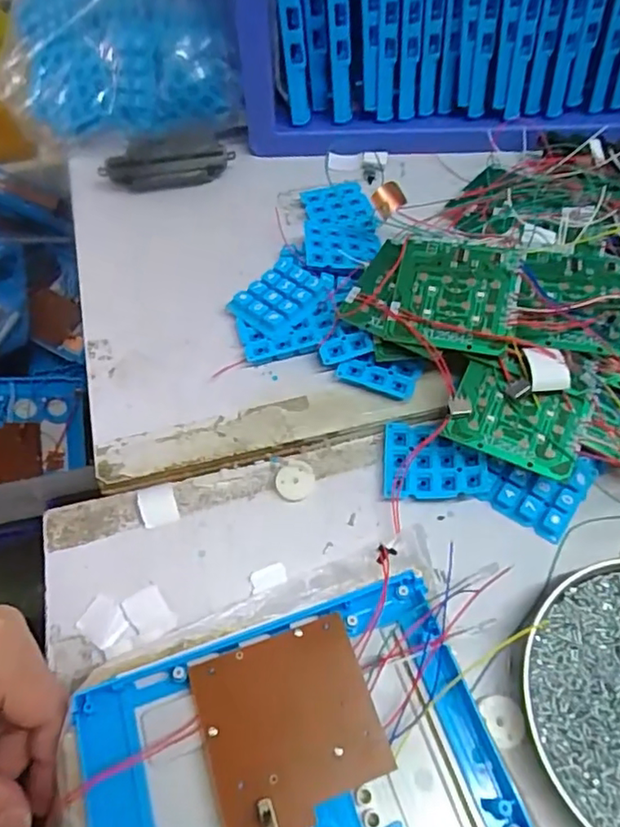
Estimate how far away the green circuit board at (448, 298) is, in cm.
36.2
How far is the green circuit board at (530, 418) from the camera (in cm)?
33.8
